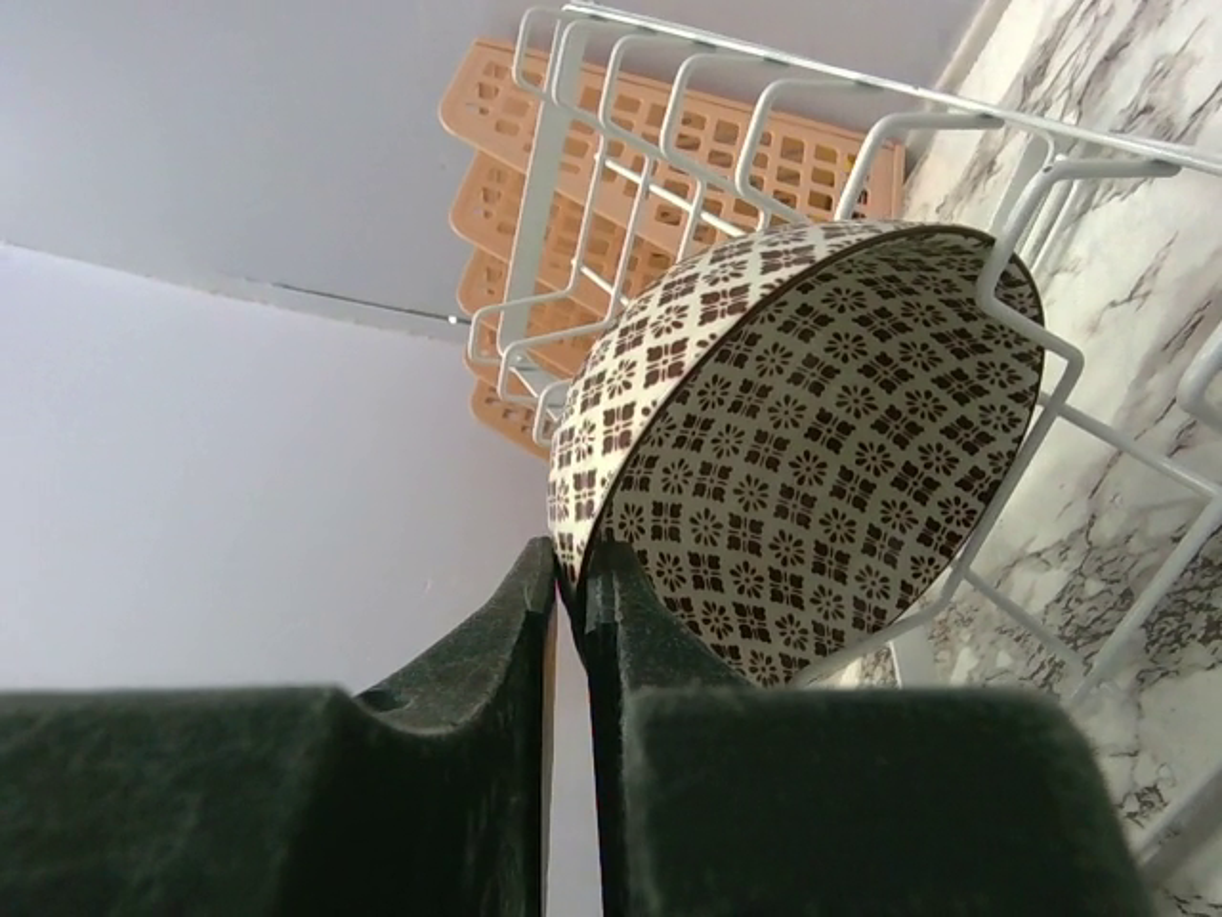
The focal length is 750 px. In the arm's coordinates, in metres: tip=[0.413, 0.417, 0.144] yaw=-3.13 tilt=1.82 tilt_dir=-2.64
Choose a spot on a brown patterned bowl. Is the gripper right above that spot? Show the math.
Brown patterned bowl: at (795, 425)
Where the gripper would land: (1212, 731)
Gap right in the picture ≈ 0.047 m (measured parallel to the ground, though from here the point appears left of the landing spot)
Gap up in the picture ≈ 0.030 m
Picture right, in the arm's axes = (cos(yaw), sin(yaw)) = (cos(-3.13), sin(-3.13)) = (-1.000, -0.012)
Picture up, in the arm's axes = (-sin(yaw), cos(yaw)) = (0.012, -1.000)
Move = gap right * picture right + gap up * picture up = 0.047 * (-1.000, -0.012) + 0.030 * (0.012, -1.000) = (-0.047, -0.031) m
Target = tip + move = (0.413, 0.417) + (-0.047, -0.031) = (0.366, 0.386) m
Distance to move = sqrt((-0.047)^2 + (-0.031)^2) = 0.056 m
Lined up (within 0.02 m)? 0.056 >= 0.02, so no
